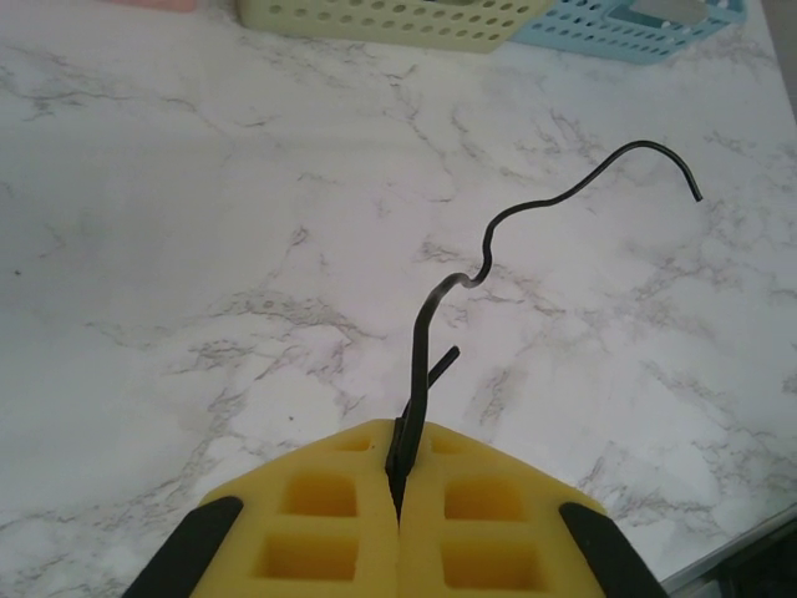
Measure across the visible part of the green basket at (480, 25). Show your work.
Physical size ≈ 19.1 cm
Edge pixels: (244, 26), (522, 26)
Size in the image = 522 − 244 = 278 px
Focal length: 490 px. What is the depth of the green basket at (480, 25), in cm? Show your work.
Depth = focal length × physical size / size in the image = 490 × 19.1 / 278 = 33.7 cm
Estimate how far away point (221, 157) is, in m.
0.271
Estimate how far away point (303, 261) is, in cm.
28.1
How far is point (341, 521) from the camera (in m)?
0.060
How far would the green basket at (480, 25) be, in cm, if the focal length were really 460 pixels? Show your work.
Depth = focal length × physical size / size in the image = 460 × 19.1 / 278 = 31.6 cm
